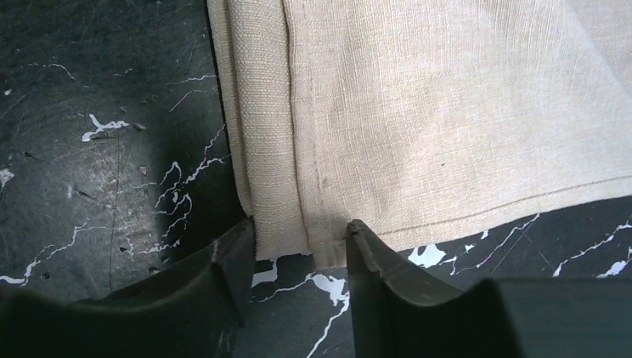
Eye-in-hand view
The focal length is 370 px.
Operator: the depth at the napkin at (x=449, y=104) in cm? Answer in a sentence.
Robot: The distance from the camera to the napkin at (x=449, y=104) is 16.5 centimetres.
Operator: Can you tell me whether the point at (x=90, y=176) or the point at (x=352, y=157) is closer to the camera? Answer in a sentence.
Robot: Comparing the point at (x=90, y=176) and the point at (x=352, y=157), the smaller distance from the camera belongs to the point at (x=90, y=176).
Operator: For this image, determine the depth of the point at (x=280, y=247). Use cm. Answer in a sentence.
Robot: The depth of the point at (x=280, y=247) is 15.3 centimetres.
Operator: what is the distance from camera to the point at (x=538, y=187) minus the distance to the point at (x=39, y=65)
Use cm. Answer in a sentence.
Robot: The depth gap between the point at (x=39, y=65) and the farther point at (x=538, y=187) is 6.3 centimetres.
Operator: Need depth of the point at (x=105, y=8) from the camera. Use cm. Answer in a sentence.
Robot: The point at (x=105, y=8) appears at a camera distance of 12.6 centimetres.
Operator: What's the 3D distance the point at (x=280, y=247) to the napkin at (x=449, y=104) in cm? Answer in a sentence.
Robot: The napkin at (x=449, y=104) lies at a distance from the point at (x=280, y=247) of about 9.8 centimetres.
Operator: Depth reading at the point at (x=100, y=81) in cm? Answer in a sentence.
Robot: Seen from the camera, the point at (x=100, y=81) lies at a depth of 12.9 centimetres.
